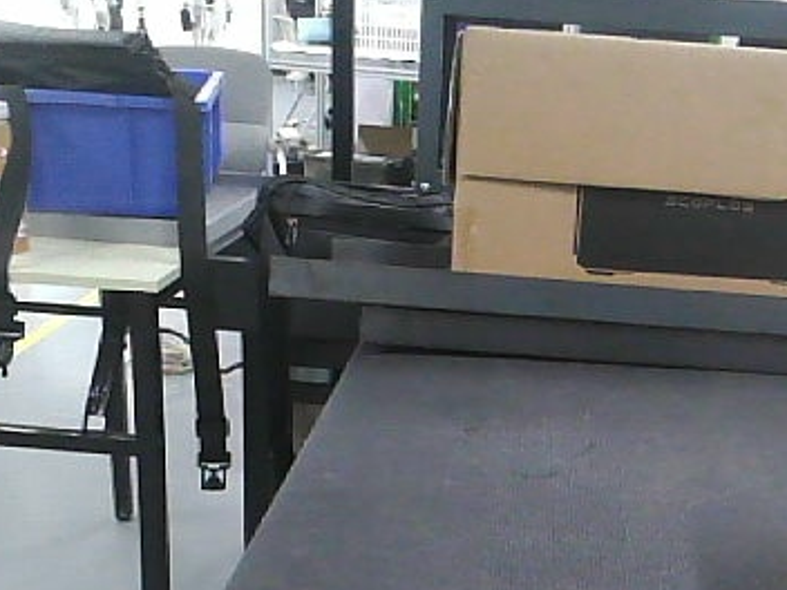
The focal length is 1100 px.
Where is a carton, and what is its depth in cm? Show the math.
Location: (622, 159)
Endpoints: (698, 289), (718, 46)
Size in pixels = √((718 - 698)² + (289 - 46)²) = 244 px
Physical size ≈ 22.1 cm
Depth = focal length × physical size / size in pixels = 1100 × 22.1 / 244 = 99.6 cm
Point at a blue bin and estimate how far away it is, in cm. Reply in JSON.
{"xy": [101, 144], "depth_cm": 155.1}
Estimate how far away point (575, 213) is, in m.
1.04
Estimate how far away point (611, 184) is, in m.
1.03
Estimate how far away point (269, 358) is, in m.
1.55
